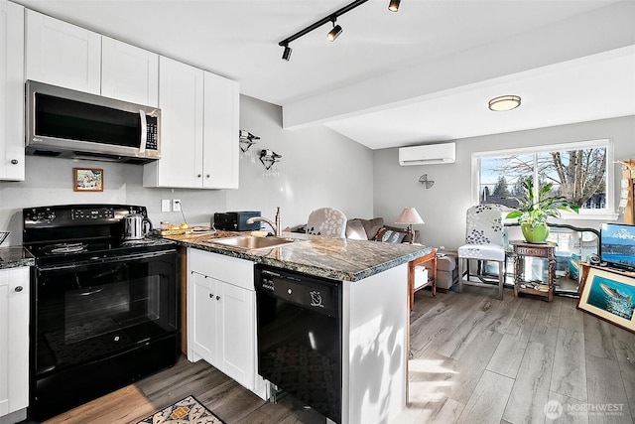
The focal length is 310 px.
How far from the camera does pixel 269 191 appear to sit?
3.78 m

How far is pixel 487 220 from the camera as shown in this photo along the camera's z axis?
4.37 meters

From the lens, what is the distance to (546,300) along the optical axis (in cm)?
379

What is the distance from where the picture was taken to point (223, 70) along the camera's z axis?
278cm

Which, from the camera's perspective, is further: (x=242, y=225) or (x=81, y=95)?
(x=242, y=225)

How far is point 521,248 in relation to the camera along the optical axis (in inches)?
152

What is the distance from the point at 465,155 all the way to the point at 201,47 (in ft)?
13.3

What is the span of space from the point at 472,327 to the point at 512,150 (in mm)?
2785

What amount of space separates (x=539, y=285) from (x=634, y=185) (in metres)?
1.48

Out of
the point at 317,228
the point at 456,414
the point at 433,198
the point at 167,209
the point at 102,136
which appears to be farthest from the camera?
the point at 433,198

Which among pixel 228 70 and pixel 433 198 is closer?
pixel 228 70

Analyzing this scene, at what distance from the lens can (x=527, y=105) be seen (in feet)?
11.4

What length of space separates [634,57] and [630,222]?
179 centimetres

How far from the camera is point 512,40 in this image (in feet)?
7.22

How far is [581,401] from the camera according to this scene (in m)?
1.86

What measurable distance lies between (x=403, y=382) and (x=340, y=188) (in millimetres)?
3526

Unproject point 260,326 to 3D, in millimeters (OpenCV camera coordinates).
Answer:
(-321, 642, 1729)

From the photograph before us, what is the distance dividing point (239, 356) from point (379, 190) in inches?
177

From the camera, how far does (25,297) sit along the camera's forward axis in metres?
1.63

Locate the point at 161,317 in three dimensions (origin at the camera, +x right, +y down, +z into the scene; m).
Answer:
(-1.10, 0.74, 2.16)

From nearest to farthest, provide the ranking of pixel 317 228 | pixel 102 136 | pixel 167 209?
1. pixel 102 136
2. pixel 167 209
3. pixel 317 228

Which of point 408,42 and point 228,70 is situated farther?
point 228,70

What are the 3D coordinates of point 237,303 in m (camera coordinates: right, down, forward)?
(-0.48, 0.55, 1.83)
